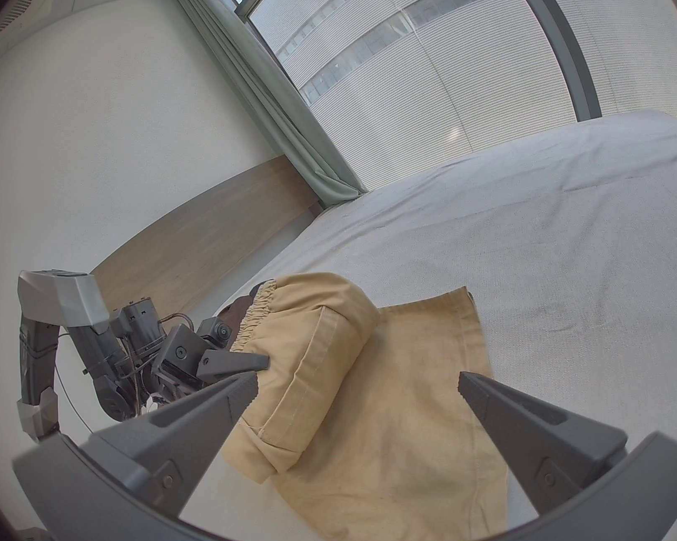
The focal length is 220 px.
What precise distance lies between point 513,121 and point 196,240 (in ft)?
5.198

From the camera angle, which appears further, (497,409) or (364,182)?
(364,182)

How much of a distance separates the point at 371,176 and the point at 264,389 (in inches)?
51.63

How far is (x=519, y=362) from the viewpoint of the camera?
0.483 ft

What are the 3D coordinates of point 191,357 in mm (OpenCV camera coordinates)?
(-138, 80, 173)

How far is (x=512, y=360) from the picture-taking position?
15.3 cm

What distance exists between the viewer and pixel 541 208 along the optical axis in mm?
273

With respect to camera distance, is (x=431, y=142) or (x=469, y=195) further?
(x=431, y=142)

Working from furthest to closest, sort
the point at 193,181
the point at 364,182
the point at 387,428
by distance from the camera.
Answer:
the point at 364,182 → the point at 193,181 → the point at 387,428

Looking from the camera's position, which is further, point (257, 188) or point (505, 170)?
point (257, 188)

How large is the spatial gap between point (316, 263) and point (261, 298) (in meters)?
0.446

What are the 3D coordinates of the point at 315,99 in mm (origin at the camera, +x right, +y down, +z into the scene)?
(-154, -1018, 1086)

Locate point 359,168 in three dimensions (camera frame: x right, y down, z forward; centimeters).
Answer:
(12.5, -62.8, 124.9)

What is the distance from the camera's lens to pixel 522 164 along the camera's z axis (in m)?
0.440

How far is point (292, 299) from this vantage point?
8.10 inches

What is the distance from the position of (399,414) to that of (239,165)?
1.366 meters

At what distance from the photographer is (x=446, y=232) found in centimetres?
39.8

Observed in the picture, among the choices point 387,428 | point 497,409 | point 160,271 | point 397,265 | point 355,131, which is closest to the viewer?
point 497,409

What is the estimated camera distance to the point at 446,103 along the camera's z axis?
81.4 centimetres

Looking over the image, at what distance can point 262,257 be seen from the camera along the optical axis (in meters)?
1.129

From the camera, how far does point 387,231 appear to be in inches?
22.38

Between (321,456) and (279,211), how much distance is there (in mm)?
1224

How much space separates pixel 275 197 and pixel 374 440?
1271 mm
